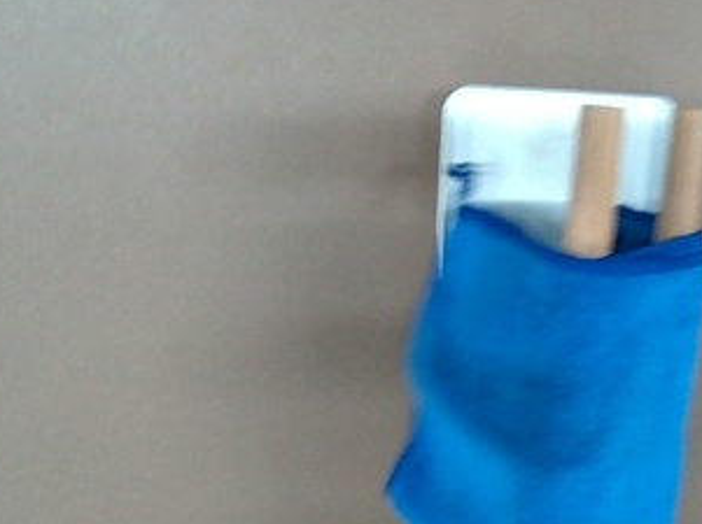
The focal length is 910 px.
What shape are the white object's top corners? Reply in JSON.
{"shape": "rounded"}
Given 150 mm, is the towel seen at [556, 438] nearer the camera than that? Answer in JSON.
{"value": false}
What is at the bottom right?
A blue piece of fabric
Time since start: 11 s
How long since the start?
It has been 11 seconds since the start.
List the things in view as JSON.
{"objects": ["blue cloth", "white object", "two light brown sticks", "plain brownish-grey surface"]}
